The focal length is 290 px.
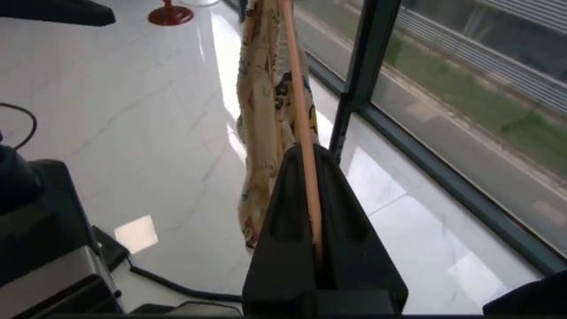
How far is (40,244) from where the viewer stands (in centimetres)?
38.3

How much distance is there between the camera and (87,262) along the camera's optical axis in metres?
0.370

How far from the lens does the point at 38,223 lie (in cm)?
39.9

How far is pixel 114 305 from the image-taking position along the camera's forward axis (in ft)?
1.212

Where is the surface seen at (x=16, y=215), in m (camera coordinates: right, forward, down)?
(-0.376, 0.399, 0.081)

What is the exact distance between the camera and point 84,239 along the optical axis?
396 mm

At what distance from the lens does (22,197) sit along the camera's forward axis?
404 millimetres

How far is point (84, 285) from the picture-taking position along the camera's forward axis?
1.166ft

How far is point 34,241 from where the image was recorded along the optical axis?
38.3cm

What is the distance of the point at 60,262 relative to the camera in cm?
36.7

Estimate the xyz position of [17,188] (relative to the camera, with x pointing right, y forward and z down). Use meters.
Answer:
(-0.372, 0.397, 0.042)
